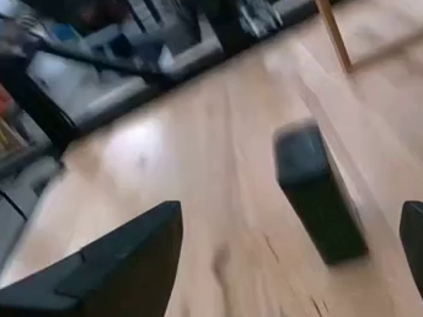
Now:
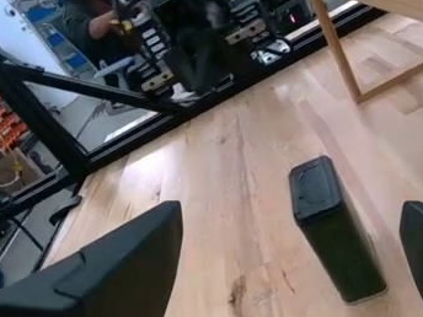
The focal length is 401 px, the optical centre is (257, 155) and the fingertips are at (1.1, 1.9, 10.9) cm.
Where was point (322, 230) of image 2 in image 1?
[306, 193]
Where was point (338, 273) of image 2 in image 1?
[321, 237]
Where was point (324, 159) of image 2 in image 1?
[311, 129]
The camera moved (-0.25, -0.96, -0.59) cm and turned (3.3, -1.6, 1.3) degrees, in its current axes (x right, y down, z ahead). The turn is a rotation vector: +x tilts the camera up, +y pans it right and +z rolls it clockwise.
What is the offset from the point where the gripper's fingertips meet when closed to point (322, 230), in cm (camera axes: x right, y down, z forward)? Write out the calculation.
In image 1: (306, 193)
Lens distortion: small
Corrected for the turn = (306, 193) rotated by (-3.3, 1.6, -1.3) degrees = (319, 215)
Parallax in y = 215 − 230 = -15 px
Pixels from centre = 215 − 155 = 60 px
Depth = (focal length × move down − pixels from centre × move ahead) ÷ parallax = (401 × (-0.96) − 60 × (-0.59)) ÷ (-15) = (-384.96 − (-35.4)) ÷ (-15) = -349.56 ÷ (-15) = 23.3 cm
Right of the camera = (x − centre x) × depth ÷ focal length = (322 − 257) × 23.3 ÷ 401 = 3.8 cm
Down from the camera = (y − centre y) × depth ÷ focal length = (230 − 155) × 23.3 ÷ 401 = 4.4 cm
From the fingertips = (right, down, depth) − fingertips = (3.8, 4.4, 23.3) − (1.1, 1.9, 10.9) = (2.7, 2.5, 12.4) cm
Would the fingertips close on that exact spot? no
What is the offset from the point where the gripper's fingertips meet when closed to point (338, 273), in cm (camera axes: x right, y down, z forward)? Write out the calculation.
In image 1: (321, 237)
Lens distortion: small
Corrected for the turn = (321, 237) rotated by (-3.3, 1.6, -1.3) degrees = (336, 260)
Parallax in y = 260 − 273 = -13 px
Pixels from centre = 260 − 155 = 105 px
Depth = (focal length × move down − pixels from centre × move ahead) ÷ parallax = (401 × (-0.96) − 105 × (-0.59)) ÷ (-13) = (-384.96 − (-61.95)) ÷ (-13) = -323.01 ÷ (-13) = 24.8 cm
Right of the camera = (x − centre x) × depth ÷ focal length = (338 − 257) × 24.8 ÷ 401 = 5.0 cm
Down from the camera = (y − centre y) × depth ÷ focal length = (273 − 155) × 24.8 ÷ 401 = 7.3 cm
From the fingertips = (right, down, depth) − fingertips = (5.0, 7.3, 24.8) − (1.1, 1.9, 10.9) = (3.9, 5.4, 13.9) cm
Would the fingertips close on that exact spot? no
